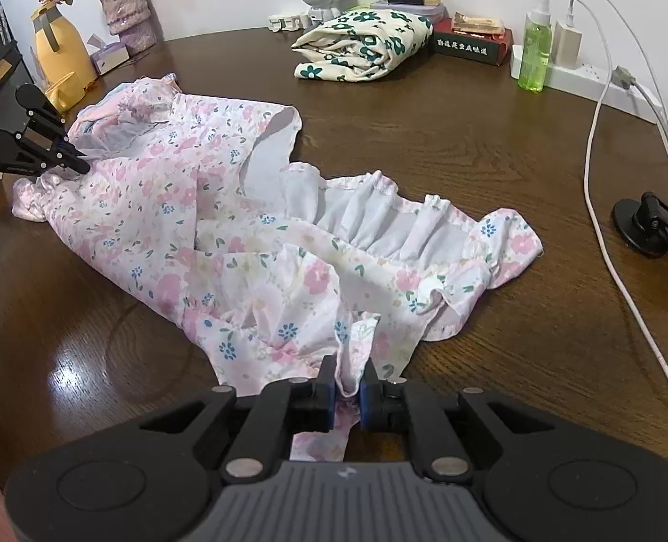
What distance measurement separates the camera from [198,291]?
0.693 ft

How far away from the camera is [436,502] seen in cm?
4.5

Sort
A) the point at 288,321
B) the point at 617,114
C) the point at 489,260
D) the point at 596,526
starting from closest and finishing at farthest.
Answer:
the point at 596,526
the point at 288,321
the point at 489,260
the point at 617,114

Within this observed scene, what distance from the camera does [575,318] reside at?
17.6cm

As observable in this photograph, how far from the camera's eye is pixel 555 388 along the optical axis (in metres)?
0.156

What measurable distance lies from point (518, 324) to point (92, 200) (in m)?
0.406

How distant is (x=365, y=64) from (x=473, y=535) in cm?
42.6

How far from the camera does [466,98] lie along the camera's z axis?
32.8 centimetres

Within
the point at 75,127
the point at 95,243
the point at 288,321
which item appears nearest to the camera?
the point at 288,321

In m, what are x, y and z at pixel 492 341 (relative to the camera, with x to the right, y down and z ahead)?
(0.088, 0.039, 0.178)

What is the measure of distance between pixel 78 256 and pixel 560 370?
1.305 ft

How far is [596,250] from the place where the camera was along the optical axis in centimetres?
20.0

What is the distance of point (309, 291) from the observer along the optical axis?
17.1 centimetres

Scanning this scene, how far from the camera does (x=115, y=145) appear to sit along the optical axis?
0.379 meters

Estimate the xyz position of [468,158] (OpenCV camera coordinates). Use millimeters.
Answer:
(112, -96, 269)

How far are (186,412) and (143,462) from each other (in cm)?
2.5

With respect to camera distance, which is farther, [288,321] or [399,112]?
[399,112]

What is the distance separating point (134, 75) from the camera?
61.3cm

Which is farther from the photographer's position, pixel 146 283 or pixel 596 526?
pixel 146 283

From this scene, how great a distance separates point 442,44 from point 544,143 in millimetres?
235

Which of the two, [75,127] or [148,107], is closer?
[148,107]

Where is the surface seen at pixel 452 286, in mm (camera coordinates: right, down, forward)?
(65, 9, 184)

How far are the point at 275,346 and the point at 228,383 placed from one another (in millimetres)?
32
